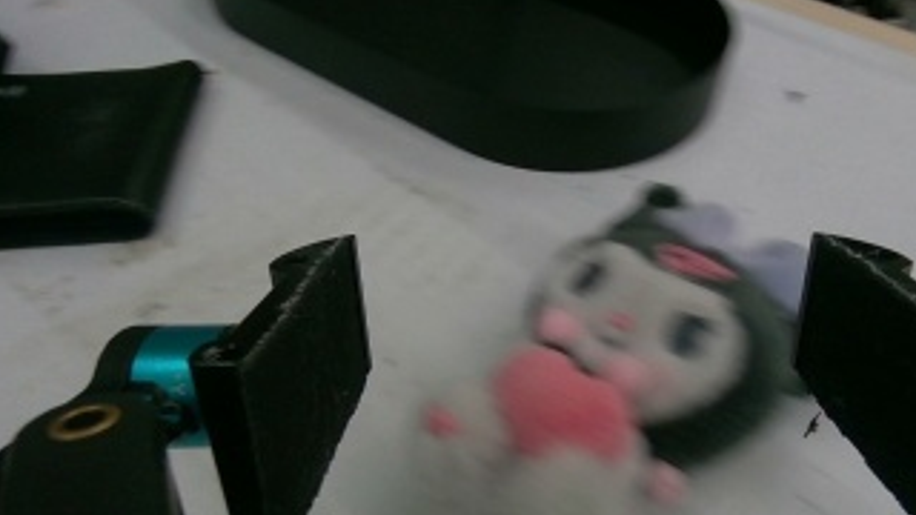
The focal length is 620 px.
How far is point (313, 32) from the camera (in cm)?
27.1
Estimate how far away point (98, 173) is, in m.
0.224
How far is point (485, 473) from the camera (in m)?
0.123
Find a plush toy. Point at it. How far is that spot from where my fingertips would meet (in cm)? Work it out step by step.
Where the fingertips would meet: at (580, 344), depth ≈ 11.2 cm
Plush toy: at (645, 373), depth ≈ 13.9 cm
Forward = object depth - fingertip depth = 13.9 - 11.2 = 2.7 cm
Right of the fingertips ≈ 1.6 cm
Down from the fingertips ≈ 0.8 cm
Straight-line distance = √(forward² + right² + down²) = √(2.7² + 1.6² + 0.8²) = 3.2 cm
